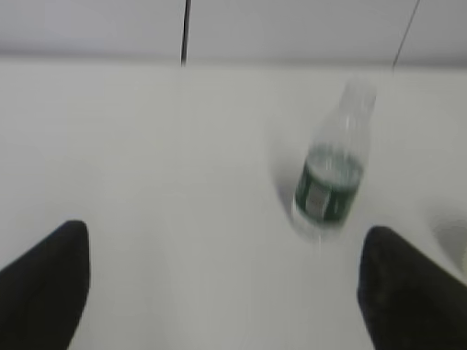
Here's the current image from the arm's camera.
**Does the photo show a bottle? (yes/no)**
yes

